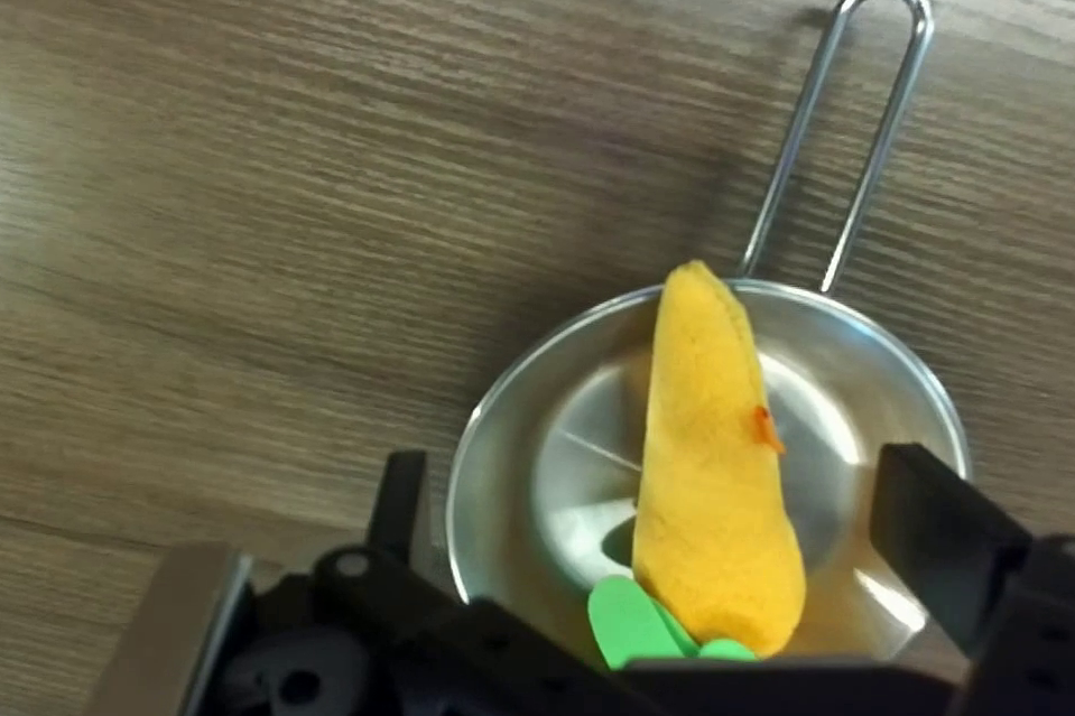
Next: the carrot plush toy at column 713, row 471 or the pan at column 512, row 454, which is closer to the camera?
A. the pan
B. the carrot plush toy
B
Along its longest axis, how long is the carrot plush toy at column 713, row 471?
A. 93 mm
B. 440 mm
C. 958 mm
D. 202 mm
A
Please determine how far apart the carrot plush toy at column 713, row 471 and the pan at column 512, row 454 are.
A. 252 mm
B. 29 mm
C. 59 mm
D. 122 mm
C
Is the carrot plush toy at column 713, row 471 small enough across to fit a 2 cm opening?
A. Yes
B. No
B
